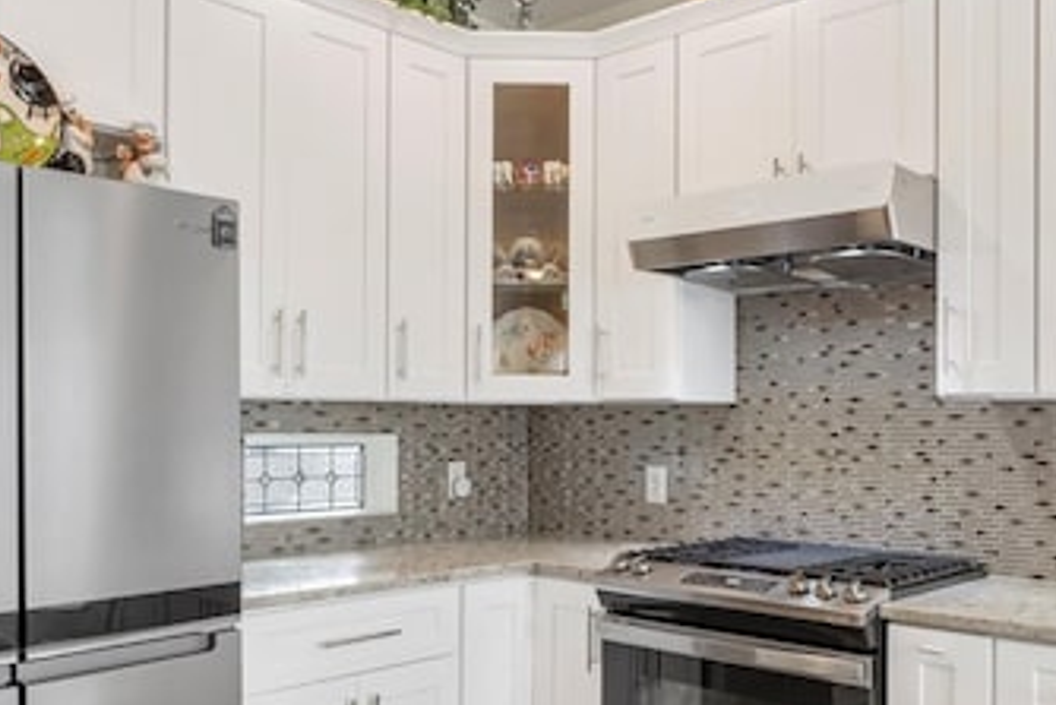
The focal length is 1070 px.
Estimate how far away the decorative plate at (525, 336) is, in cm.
323.8
